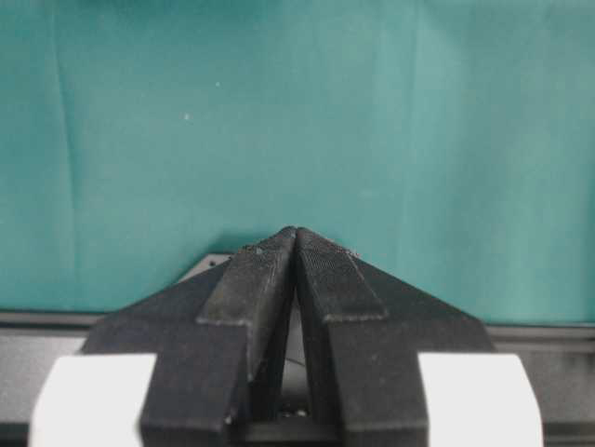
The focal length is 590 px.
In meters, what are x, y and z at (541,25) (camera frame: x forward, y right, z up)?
(0.413, 0.179, 0.136)

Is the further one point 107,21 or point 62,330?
point 62,330

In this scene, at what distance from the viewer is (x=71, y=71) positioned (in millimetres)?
416

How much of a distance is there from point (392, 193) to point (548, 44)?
0.494ft

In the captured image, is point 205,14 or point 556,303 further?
point 556,303

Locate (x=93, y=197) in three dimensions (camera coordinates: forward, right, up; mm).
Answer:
(440, -144, 16)

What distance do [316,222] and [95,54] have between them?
0.199 metres

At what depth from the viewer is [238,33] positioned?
41.1cm

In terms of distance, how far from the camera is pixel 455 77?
16.59 inches

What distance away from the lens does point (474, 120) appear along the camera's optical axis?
43.0cm

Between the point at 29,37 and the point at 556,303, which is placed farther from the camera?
the point at 556,303

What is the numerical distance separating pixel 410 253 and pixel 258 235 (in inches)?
4.62

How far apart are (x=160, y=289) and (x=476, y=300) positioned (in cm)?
24.9

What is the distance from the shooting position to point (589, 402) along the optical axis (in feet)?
1.604

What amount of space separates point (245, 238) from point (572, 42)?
0.274 metres

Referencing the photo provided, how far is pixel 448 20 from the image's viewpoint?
1.348 ft

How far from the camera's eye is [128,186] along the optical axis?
438mm

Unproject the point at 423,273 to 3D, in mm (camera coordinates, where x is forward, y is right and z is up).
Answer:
(460, 106, -42)

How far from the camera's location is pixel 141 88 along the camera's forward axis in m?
0.420

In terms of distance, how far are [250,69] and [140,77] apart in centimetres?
7.8

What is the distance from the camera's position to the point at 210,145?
43.1 cm
